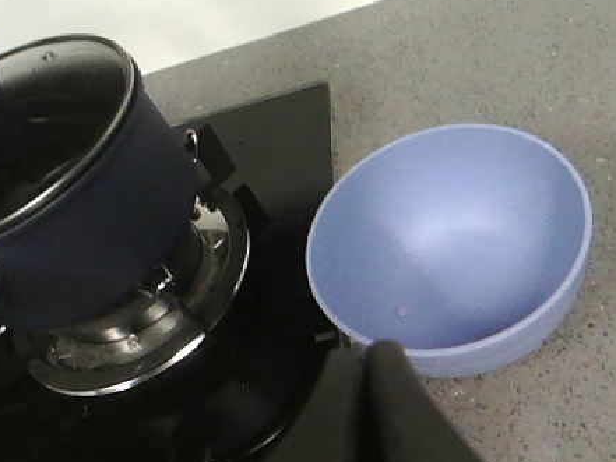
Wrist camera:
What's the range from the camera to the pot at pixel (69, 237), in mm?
367mm.

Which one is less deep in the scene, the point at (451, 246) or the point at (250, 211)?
The point at (451, 246).

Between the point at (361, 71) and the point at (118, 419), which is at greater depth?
The point at (361, 71).

